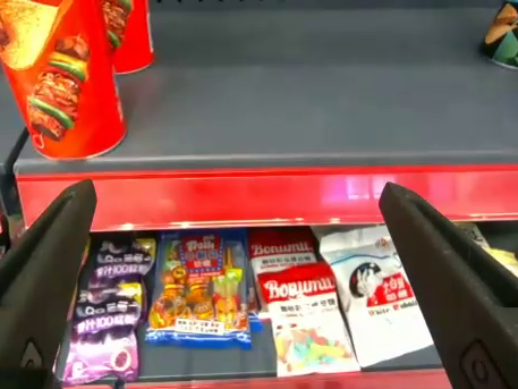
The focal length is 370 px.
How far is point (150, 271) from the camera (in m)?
0.68
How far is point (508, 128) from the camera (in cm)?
27.7
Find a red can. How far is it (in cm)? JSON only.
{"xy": [50, 41], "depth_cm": 20.5}
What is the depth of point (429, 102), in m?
0.30
